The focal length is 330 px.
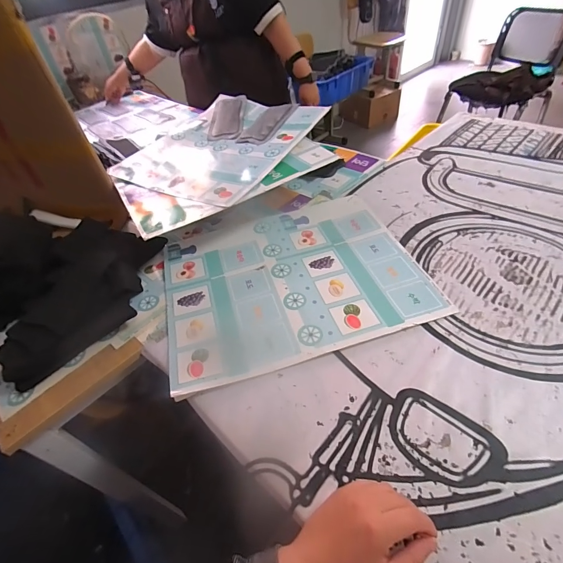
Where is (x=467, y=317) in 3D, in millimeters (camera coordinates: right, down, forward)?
(305, 60, 543)

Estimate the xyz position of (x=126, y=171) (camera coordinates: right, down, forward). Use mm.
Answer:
(-374, -266, 800)

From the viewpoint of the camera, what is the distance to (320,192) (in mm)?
852

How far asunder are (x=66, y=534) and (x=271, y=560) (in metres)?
0.98

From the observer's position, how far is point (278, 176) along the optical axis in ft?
2.42

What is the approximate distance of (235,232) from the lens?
0.76m

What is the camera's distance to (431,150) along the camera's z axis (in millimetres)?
960

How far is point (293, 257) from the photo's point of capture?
67.7cm

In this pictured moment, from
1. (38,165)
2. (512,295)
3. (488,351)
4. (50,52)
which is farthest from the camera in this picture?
(50,52)

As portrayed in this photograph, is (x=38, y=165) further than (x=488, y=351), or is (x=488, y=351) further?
(x=38, y=165)

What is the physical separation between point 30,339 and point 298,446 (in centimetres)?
46.0

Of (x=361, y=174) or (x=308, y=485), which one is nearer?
(x=308, y=485)

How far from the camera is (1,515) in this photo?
35.86 inches

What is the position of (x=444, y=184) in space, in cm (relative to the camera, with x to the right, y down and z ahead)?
(40.9, -24.2, 82.9)

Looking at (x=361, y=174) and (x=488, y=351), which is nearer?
(x=488, y=351)

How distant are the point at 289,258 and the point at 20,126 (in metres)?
0.64

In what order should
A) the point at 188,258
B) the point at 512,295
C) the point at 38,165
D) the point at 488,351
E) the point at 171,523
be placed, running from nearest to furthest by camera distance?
the point at 488,351 → the point at 512,295 → the point at 188,258 → the point at 38,165 → the point at 171,523

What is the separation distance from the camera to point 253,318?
0.57 meters

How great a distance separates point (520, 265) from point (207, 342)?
58.4cm

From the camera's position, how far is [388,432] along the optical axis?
1.409ft

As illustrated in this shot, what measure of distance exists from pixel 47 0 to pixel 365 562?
2188mm

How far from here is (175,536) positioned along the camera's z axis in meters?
1.03

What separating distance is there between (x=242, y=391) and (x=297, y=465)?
126 mm
